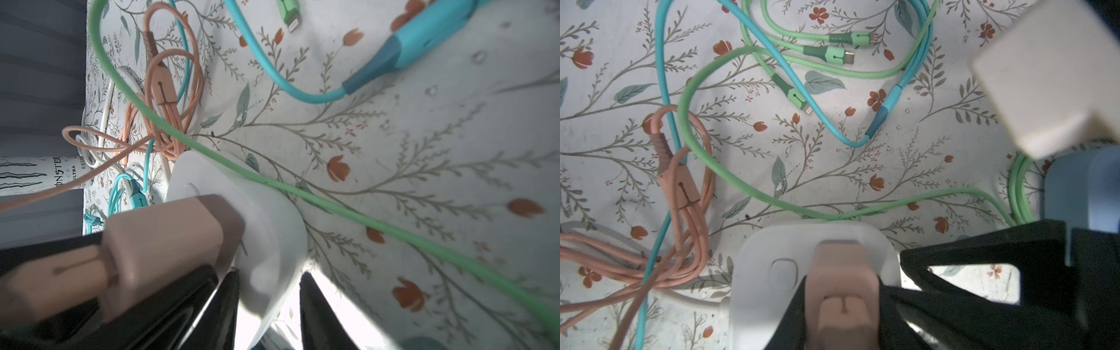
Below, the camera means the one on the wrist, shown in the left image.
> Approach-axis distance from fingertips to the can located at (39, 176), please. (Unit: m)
0.218 meters
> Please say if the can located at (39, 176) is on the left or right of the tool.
left
